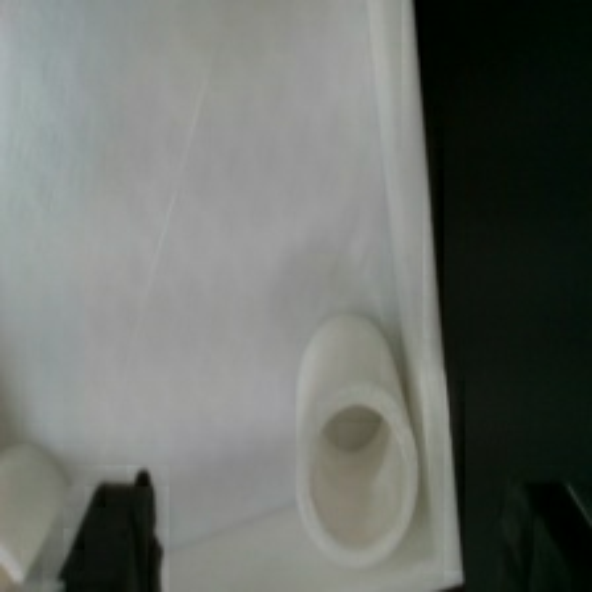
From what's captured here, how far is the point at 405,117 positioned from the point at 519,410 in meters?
0.07

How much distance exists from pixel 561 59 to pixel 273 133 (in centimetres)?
8.2

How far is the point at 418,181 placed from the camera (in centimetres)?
12.4

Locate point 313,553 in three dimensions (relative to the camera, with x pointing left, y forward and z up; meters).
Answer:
(-0.004, 0.131, -0.046)

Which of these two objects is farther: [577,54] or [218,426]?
[218,426]

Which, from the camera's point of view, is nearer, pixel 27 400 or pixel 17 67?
pixel 17 67

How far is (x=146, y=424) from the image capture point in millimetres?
142

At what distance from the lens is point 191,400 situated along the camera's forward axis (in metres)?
0.14

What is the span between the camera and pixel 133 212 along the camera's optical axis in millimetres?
127

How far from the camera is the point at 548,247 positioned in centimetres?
12.9

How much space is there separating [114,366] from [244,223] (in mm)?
52

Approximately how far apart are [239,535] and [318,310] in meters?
0.05

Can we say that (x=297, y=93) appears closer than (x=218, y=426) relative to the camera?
Yes

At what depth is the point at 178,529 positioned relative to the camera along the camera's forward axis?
15.0 cm

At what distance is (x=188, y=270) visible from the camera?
0.428 ft

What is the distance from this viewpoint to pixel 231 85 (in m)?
0.12

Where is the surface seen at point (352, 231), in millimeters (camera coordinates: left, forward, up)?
(-16, 127, 10)

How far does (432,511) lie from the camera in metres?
0.12

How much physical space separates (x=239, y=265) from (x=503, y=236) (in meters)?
0.08

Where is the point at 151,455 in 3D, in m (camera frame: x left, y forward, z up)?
(0.051, 0.144, -0.032)

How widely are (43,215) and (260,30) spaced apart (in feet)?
0.24
